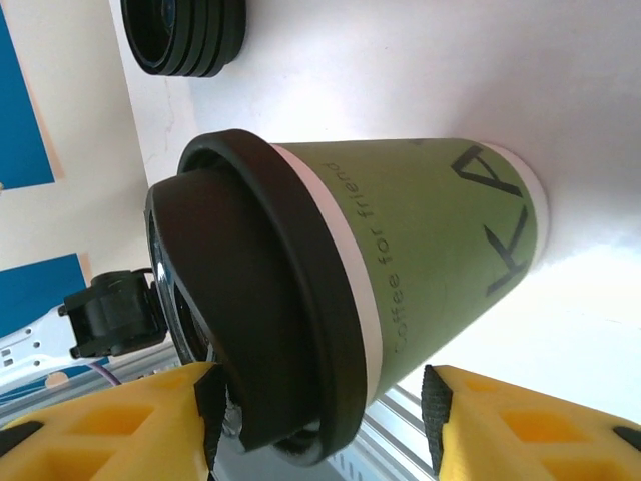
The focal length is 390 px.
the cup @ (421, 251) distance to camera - 9.3 cm.
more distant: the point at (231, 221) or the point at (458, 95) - The point at (458, 95).
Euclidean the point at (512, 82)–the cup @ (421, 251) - 8.6 cm.
